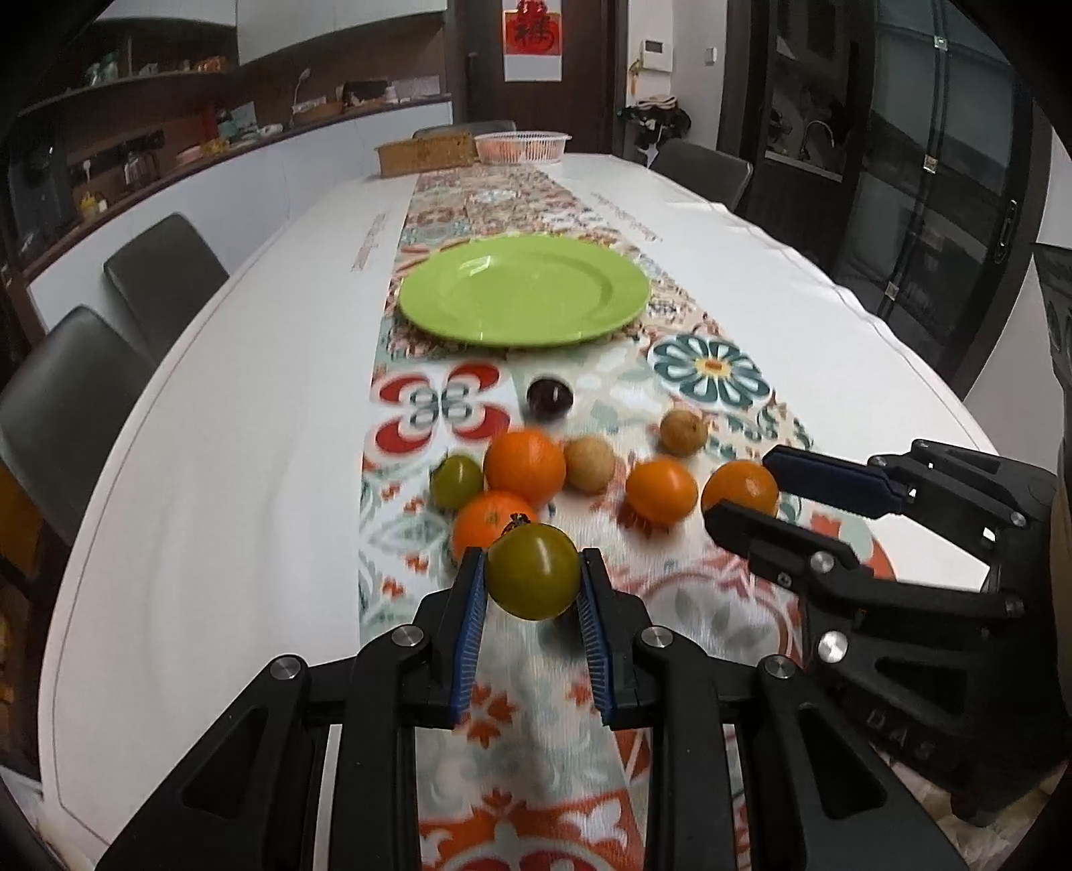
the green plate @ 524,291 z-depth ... 35 cm
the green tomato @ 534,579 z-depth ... 11 cm
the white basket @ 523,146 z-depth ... 84 cm
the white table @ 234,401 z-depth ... 27 cm
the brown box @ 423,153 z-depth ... 84 cm
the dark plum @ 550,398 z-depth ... 23 cm
